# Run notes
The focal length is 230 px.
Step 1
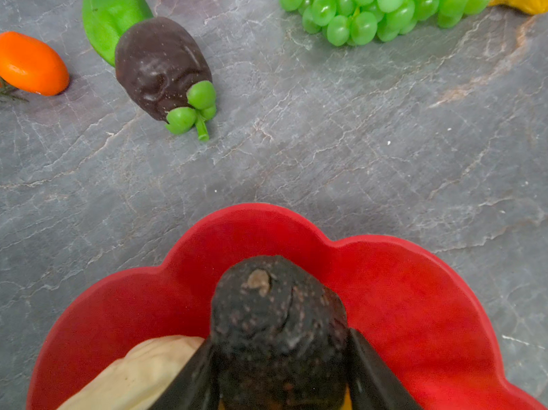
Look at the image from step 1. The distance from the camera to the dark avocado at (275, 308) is 6.8 centimetres.
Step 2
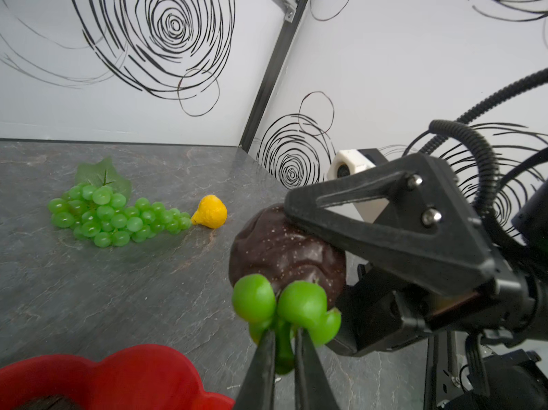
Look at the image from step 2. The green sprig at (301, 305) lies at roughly 8.7 centimetres from the camera.
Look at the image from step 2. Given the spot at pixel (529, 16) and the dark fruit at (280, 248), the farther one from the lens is the spot at pixel (529, 16).
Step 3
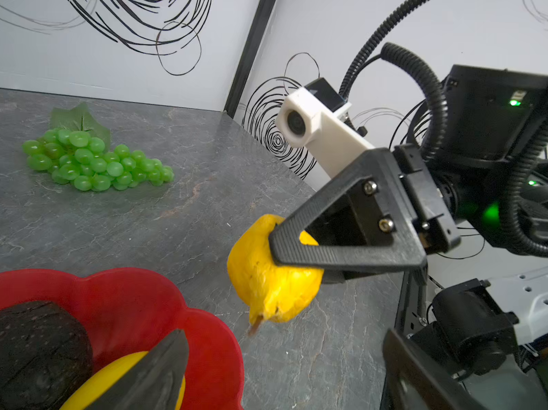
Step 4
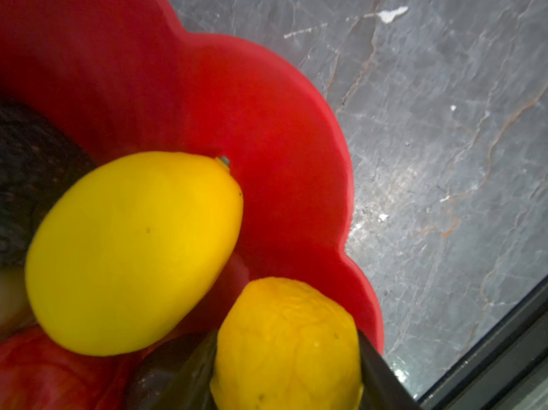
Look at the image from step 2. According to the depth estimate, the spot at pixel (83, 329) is 24.1 centimetres from the camera.
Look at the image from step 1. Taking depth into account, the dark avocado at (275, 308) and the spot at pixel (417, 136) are 17.0 centimetres apart.
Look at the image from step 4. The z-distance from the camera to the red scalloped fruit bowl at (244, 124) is 9.7 centimetres.
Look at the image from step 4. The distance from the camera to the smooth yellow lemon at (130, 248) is 7.4 centimetres.
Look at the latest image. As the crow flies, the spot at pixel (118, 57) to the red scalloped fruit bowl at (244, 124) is 5.4 centimetres.
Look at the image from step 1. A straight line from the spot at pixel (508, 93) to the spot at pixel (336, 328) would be 22.4 centimetres long.
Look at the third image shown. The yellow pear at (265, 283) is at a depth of 10.6 centimetres.
